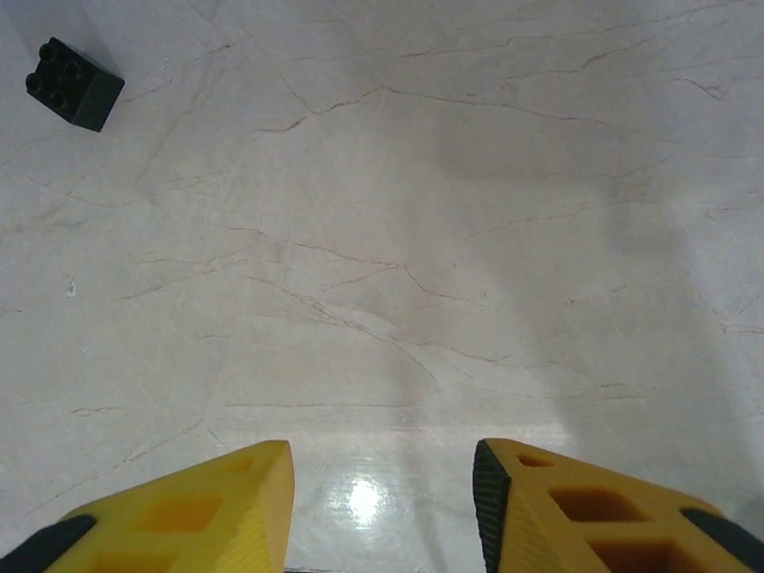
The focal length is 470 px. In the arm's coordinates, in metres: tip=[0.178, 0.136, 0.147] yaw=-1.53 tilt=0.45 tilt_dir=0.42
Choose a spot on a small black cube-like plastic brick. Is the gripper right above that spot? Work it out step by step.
Small black cube-like plastic brick: pixel (69, 84)
Going straight down, the gripper lands at: (432, 347)
Offset right in the image ≈ -0.177 m
Offset up in the image ≈ 0.132 m
Image right, in the arm's axes = (cos(yaw), sin(yaw)) = (cos(-1.53), sin(-1.53)) = (0.041, -0.999)
Image up, in the arm's axes = (-sin(yaw), cos(yaw)) = (0.999, 0.041)
Move = offset right · image right + offset up · image up = -0.177 · (0.041, -0.999) + 0.132 · (0.999, 0.041) = (0.125, 0.182) m
Goal = tip + move = (0.178, 0.136) + (0.125, 0.182) = (0.303, 0.318) m
Length of the move = √(0.125² + 0.182²) = 0.221 m
Lined up (within 0.02 m)? 0.221 ≥ 0.02, so no
